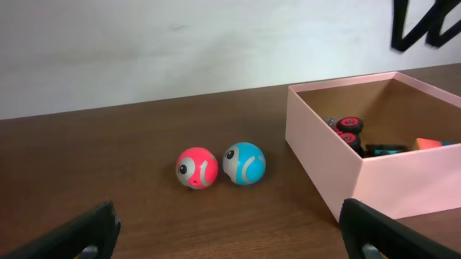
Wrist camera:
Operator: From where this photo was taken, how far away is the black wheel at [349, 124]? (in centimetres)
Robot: about 32.8 centimetres
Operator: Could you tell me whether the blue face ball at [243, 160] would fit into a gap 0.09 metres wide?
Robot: yes
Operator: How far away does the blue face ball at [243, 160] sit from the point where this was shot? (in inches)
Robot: about 11.8 inches
